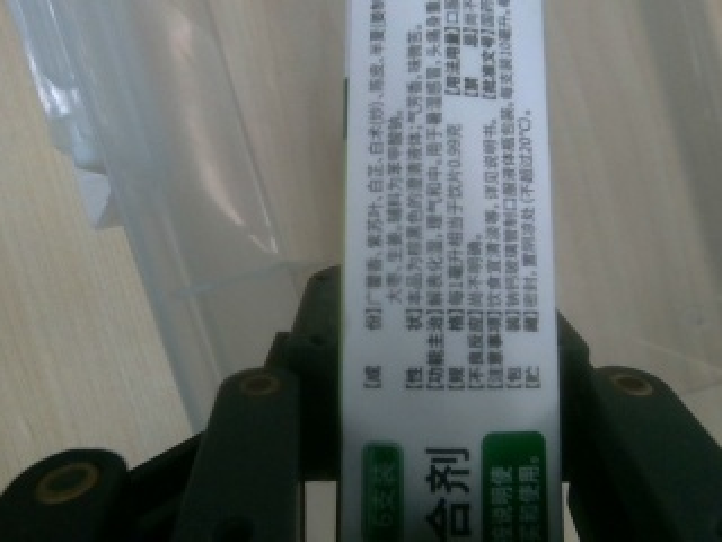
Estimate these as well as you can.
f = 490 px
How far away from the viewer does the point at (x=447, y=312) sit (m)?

0.071 m from the camera.

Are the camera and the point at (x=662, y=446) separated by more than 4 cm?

Yep

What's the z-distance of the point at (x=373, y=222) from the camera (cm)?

The point at (x=373, y=222) sits about 7.3 cm away.

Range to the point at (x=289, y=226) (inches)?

The point at (x=289, y=226) sits about 7.7 in away.

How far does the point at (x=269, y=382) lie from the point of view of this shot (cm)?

Depth: 7.5 cm.

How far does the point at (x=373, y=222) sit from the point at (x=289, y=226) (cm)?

Around 12.8 cm.

